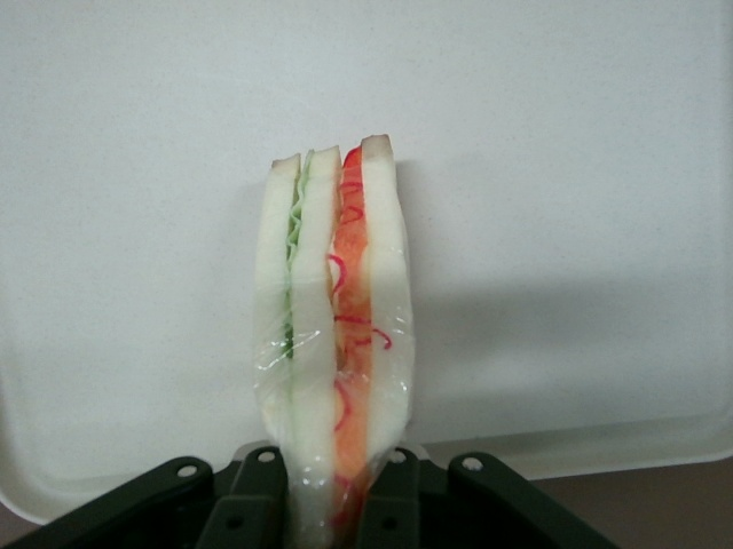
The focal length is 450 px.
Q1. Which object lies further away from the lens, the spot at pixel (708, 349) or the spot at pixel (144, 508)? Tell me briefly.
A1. That would be the spot at pixel (708, 349).

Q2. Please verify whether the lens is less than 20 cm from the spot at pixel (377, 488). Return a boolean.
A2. true

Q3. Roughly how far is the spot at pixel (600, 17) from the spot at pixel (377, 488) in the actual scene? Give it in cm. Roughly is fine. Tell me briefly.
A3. Roughly 21 cm.

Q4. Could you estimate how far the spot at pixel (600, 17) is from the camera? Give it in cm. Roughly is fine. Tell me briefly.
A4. Approximately 19 cm.

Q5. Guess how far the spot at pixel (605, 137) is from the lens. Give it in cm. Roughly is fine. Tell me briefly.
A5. That's 20 cm.

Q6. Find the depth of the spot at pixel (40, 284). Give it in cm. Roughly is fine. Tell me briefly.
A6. I'd estimate 21 cm.

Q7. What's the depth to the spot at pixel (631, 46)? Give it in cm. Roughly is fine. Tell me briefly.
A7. It's about 19 cm away.

